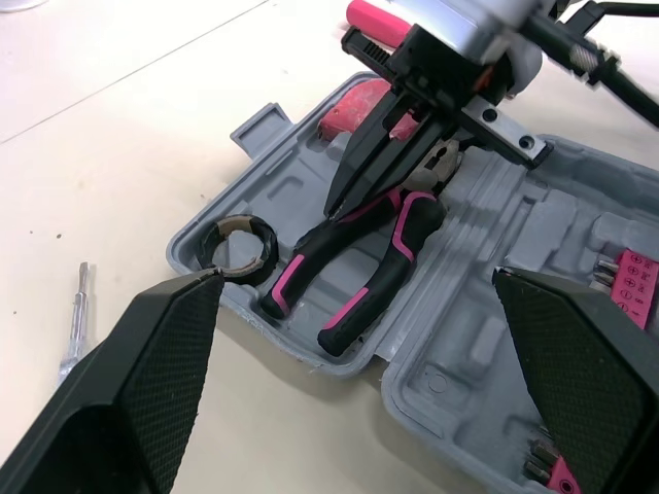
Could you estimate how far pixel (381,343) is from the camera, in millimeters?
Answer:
~177 millimeters
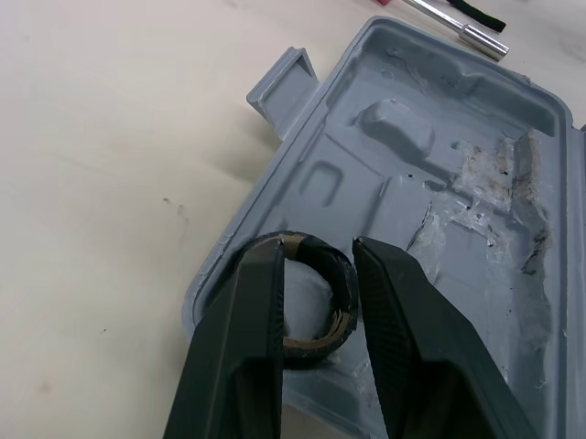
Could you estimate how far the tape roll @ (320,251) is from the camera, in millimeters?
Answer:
~117 millimeters
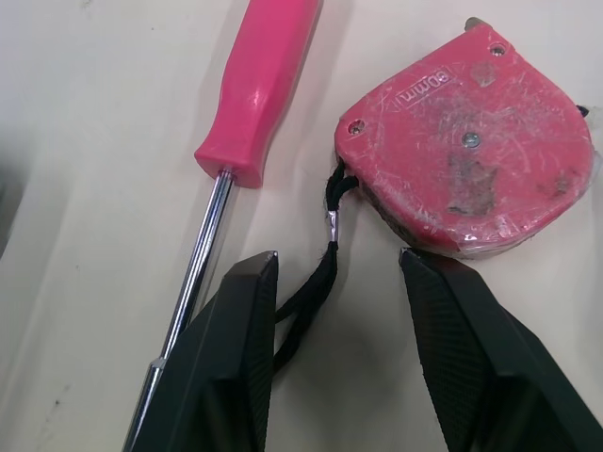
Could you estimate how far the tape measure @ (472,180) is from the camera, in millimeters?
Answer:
~90 millimeters
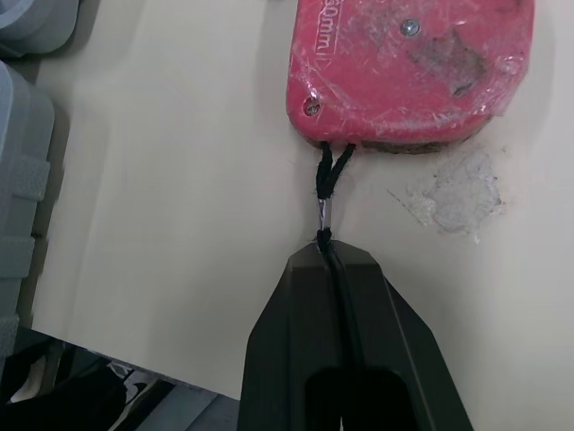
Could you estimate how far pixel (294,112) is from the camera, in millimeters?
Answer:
~94 millimeters
